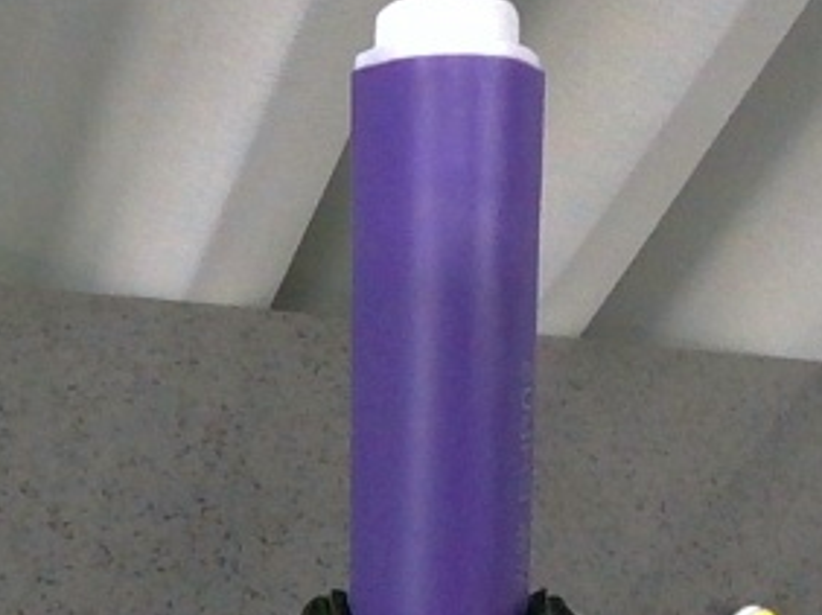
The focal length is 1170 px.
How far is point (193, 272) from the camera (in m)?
0.424
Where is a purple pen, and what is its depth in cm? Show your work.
Pixel: (447, 80)
Edges: (350, 537), (528, 538)
Span in the image = √((528 − 350)² + (538 − 537)²) = 178 px
Real span ≈ 1.4 cm
Depth = focal length × real span ÷ span in the image = 1170 × 1.4 ÷ 178 = 9.2 cm
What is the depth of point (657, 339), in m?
0.582
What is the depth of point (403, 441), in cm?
9.0
